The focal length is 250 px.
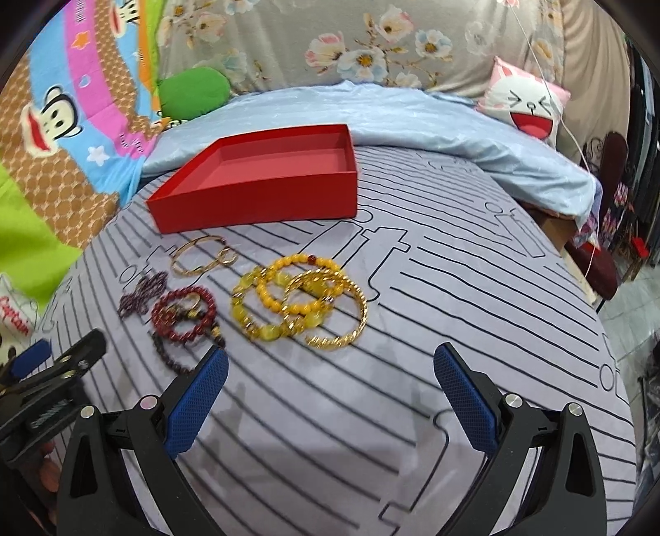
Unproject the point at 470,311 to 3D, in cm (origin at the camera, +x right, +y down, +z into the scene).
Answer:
(10.3, 2.5, 16.9)

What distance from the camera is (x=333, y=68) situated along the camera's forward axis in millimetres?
860

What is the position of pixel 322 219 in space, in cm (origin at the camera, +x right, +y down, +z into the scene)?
(-0.9, -5.9, 25.8)

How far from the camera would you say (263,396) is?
0.137 meters

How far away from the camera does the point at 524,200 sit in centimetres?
40.9

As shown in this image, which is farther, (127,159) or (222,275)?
(127,159)

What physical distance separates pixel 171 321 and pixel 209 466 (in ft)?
0.374

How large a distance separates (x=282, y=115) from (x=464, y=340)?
62.3 centimetres

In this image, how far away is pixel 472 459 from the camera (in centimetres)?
9.9

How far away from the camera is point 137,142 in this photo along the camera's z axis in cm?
45.2

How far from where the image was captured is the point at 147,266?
22.5 centimetres

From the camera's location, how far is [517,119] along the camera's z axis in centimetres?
65.3

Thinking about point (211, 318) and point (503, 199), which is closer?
point (211, 318)

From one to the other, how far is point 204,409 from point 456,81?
136.0 cm

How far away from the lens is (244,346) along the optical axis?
16.2 cm

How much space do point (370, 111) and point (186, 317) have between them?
0.620m

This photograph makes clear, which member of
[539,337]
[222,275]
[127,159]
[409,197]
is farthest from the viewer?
[127,159]

